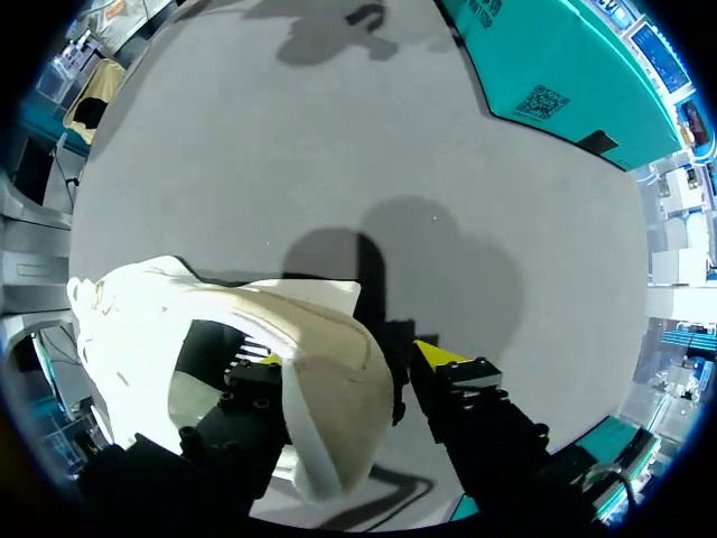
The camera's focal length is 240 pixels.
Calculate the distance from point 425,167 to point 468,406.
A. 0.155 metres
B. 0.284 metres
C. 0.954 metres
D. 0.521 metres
A
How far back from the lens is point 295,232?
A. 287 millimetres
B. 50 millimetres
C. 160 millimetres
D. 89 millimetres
C
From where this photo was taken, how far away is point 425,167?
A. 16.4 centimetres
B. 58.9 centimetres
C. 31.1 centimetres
A
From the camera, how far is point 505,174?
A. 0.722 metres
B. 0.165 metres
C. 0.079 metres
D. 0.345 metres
B
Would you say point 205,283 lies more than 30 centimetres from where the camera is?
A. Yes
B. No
B
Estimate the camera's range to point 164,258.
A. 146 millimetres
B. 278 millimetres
A
